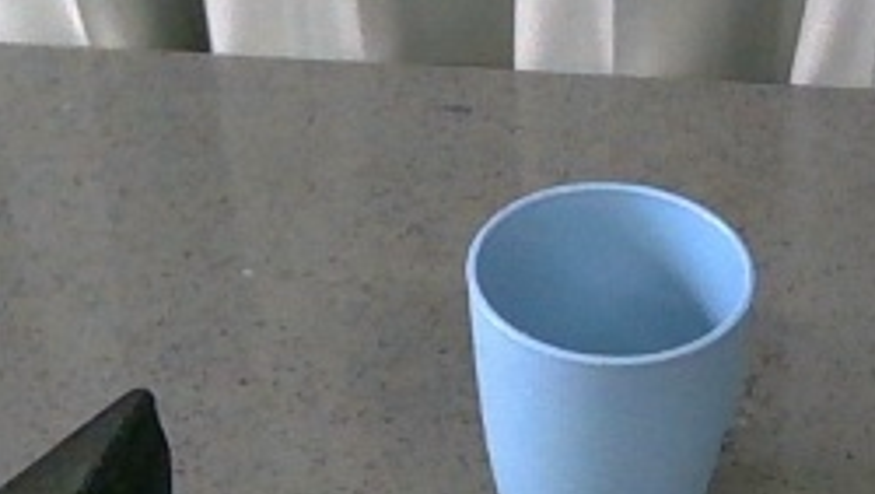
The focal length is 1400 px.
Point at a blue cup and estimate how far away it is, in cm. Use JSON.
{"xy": [614, 289], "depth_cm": 42.8}
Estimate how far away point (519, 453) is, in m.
0.379
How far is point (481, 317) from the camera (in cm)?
36.7
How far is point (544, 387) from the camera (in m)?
0.357
